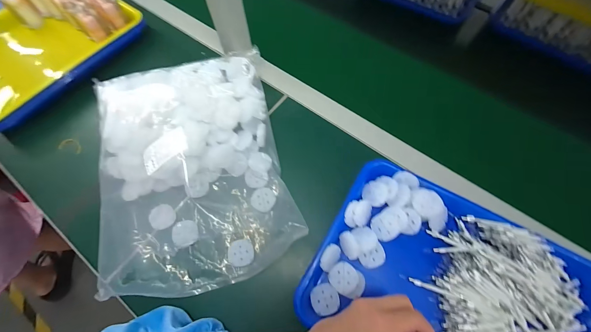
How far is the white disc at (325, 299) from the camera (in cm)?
34.1
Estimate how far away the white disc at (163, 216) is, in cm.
39.2
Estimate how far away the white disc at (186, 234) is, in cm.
38.5
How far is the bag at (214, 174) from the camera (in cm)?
38.6
